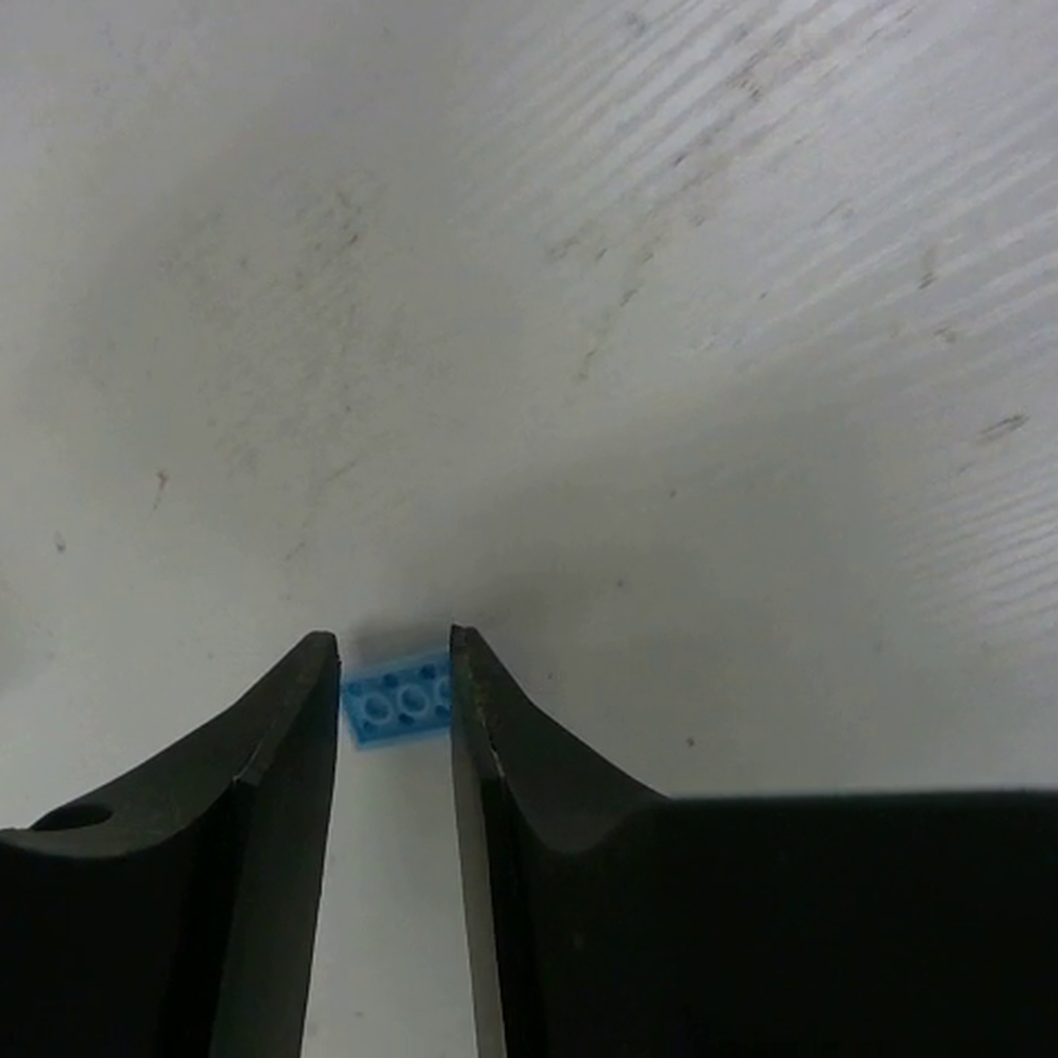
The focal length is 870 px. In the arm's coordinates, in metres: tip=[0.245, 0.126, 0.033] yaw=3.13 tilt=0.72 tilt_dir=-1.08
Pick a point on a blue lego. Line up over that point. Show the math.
Blue lego: at (402, 699)
Spot straight below the gripper: (420, 623)
Error right in the picture ≈ -0.002 m
Error up in the picture ≈ -0.014 m
Picture right, in the arm's axes = (cos(yaw), sin(yaw)) = (cos(3.13), sin(3.13)) = (-1.000, 0.012)
Picture up, in the arm's axes = (-sin(yaw), cos(yaw)) = (-0.012, -1.000)
Move = error right · picture right + error up · picture up = -0.002 · (-1.000, 0.012) + (-0.014) · (-0.012, -1.000) = (0.002, 0.014) m
New position = tip + move = (0.245, 0.126) + (0.002, 0.014) = (0.247, 0.140) m
Distance to move = √(0.002² + 0.014²) = 0.014 m
Lined up before moving (within 0.02 m)? 0.014 < 0.02, so yes
